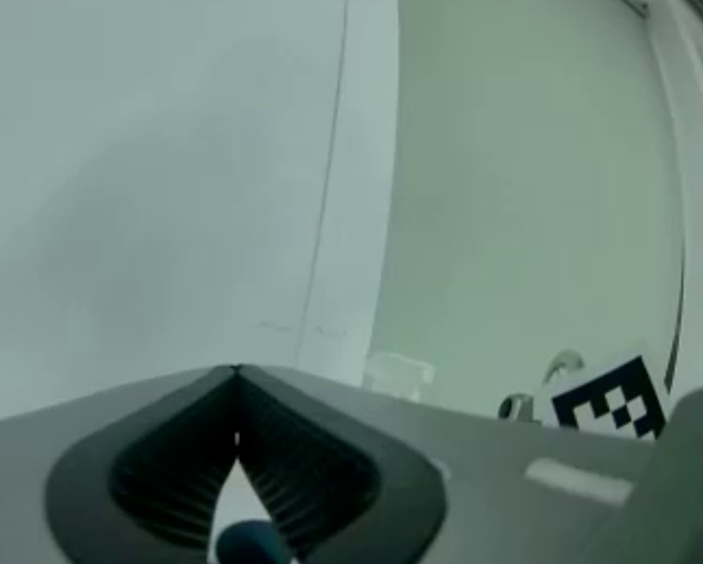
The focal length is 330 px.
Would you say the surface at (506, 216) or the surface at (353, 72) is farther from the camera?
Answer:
The surface at (506, 216).
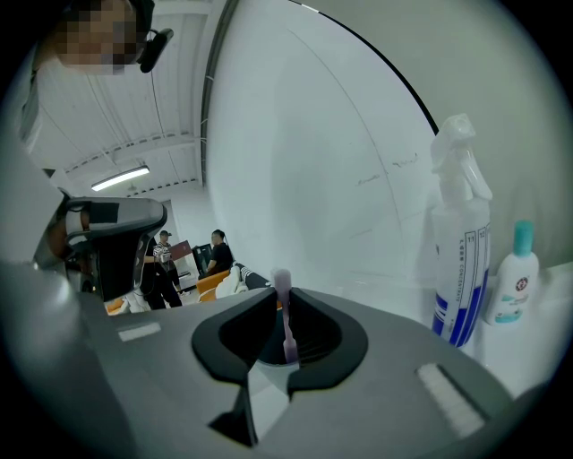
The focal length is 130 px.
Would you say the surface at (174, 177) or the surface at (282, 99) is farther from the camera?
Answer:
The surface at (174, 177).
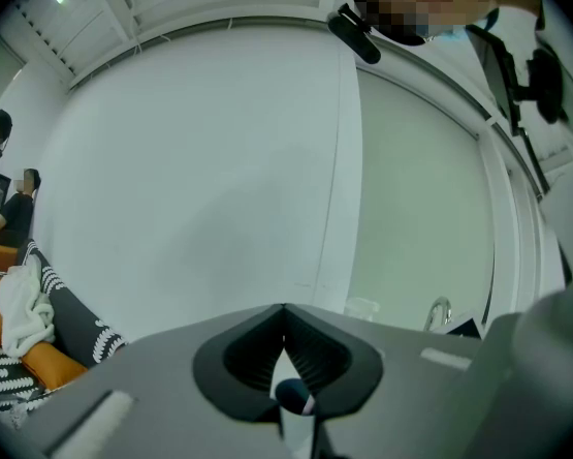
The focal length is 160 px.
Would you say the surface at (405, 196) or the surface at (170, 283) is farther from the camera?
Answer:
The surface at (405, 196).
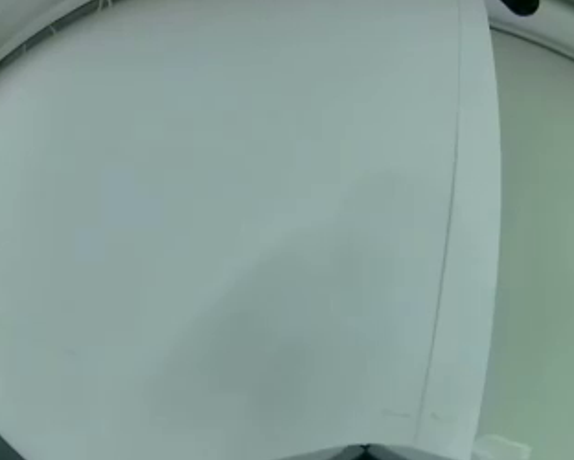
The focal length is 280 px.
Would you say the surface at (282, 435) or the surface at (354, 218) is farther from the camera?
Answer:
The surface at (354, 218).
